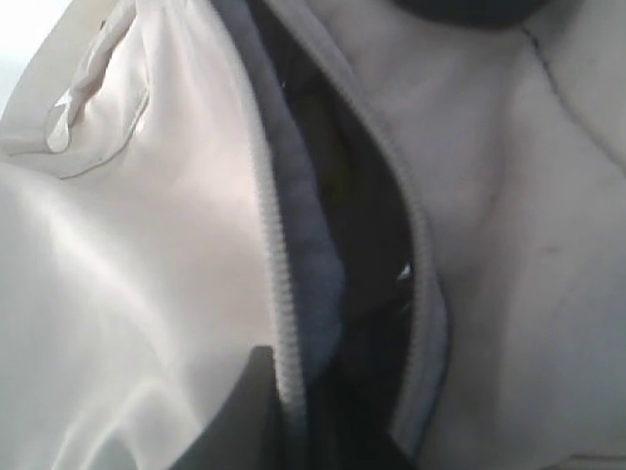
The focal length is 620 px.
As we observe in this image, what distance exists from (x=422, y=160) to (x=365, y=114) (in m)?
0.014

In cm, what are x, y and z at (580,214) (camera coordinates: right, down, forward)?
(4.1, -0.3, 9.7)

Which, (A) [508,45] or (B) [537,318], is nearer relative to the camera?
(B) [537,318]

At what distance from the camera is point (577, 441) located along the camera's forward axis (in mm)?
98

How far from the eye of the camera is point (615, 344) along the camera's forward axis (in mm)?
90

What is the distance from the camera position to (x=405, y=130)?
120 millimetres

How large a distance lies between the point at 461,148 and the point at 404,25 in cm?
2.9

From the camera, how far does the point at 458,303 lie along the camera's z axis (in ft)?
0.363

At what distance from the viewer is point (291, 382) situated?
97mm

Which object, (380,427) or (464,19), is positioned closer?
(380,427)

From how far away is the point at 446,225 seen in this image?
0.376 feet

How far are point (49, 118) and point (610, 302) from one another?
38.6 cm

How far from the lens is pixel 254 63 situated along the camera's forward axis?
12.2cm

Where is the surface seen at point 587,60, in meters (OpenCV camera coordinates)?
(0.045, -0.028, 0.103)

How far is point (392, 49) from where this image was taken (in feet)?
0.404
